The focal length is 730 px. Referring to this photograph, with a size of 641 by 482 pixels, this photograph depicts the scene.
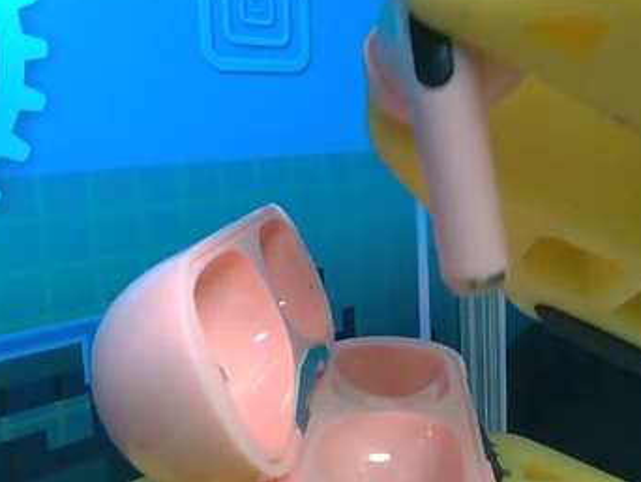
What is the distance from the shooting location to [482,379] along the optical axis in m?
0.84

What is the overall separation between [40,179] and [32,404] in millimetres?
158

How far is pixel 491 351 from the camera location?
0.83 m

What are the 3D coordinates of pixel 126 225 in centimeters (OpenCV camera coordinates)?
(-14.6, -1.2, 56.5)

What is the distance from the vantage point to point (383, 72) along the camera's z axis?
0.228 ft

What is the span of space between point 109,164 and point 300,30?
220 millimetres

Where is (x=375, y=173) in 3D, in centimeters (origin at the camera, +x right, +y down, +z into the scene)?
(5.6, -6.8, 73.4)

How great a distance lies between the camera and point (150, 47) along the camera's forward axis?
0.57 meters

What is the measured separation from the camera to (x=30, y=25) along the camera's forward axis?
20.00 inches

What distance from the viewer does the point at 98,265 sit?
553 millimetres

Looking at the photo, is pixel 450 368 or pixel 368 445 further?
pixel 450 368

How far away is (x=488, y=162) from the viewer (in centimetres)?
5.7

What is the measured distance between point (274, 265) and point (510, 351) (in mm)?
782

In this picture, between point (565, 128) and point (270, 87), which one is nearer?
point (565, 128)

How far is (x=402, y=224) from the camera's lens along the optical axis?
2.507ft

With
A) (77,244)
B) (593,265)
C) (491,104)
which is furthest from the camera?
(77,244)

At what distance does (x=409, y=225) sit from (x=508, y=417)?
0.27 meters

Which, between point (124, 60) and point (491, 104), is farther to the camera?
point (124, 60)

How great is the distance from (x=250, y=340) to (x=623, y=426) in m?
0.76

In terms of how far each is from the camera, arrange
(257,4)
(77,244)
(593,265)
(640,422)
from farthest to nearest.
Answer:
(640,422) → (257,4) → (77,244) → (593,265)

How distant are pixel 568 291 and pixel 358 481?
0.118 ft

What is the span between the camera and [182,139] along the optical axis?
1.936ft

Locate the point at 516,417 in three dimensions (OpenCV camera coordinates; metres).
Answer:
(0.227, 0.204, 0.839)
